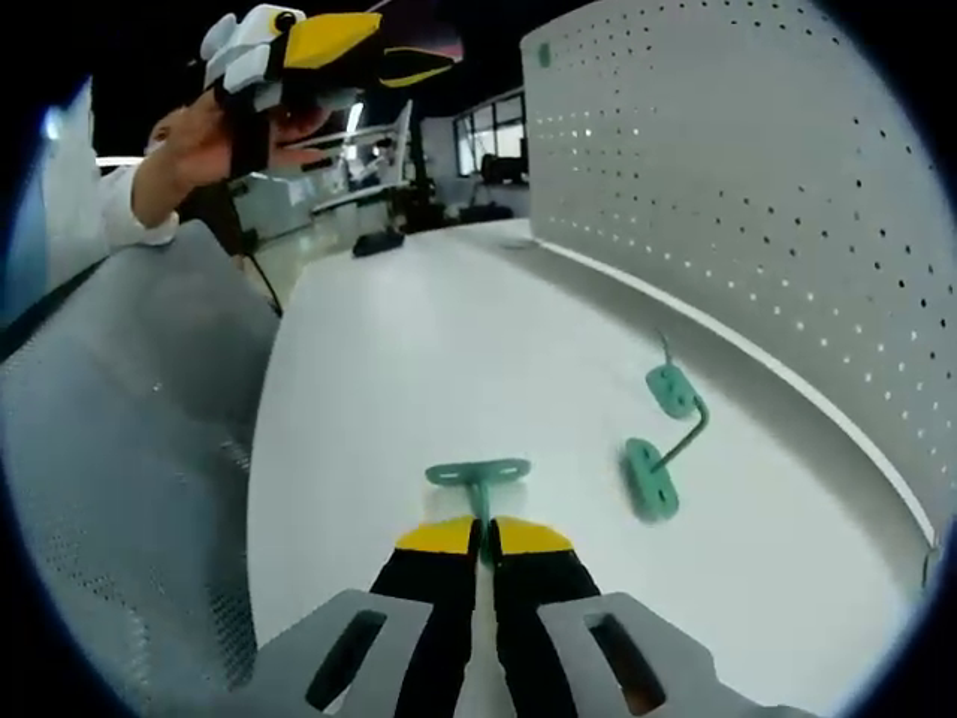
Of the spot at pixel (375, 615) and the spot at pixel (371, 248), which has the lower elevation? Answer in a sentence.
Of the spot at pixel (375, 615) and the spot at pixel (371, 248), the spot at pixel (371, 248) is lower.
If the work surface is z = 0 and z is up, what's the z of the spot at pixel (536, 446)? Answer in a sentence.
Relative to the work surface, the height of the spot at pixel (536, 446) is 0.0 centimeters.
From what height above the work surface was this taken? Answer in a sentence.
The lens's height over the work surface is 12.3 centimeters.
